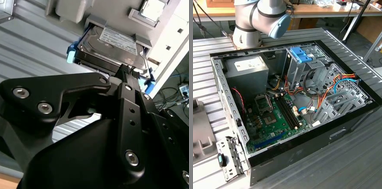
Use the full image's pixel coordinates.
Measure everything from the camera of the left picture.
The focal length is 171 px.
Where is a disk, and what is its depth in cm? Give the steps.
Pixel: (113, 45)
Edges: (81, 40), (147, 64)
Size in pixels = √((147 − 81)² + (64 − 40)²) = 70 px
True size ≈ 9.7 cm
Depth = focal length × true size ÷ size in pixels = 171 × 9.7 ÷ 70 = 23.7 cm
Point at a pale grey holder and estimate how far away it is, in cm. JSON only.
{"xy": [70, 4], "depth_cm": 18.5}
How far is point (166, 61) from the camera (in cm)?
37.1
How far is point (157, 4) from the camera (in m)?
0.294
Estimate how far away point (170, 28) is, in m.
0.333
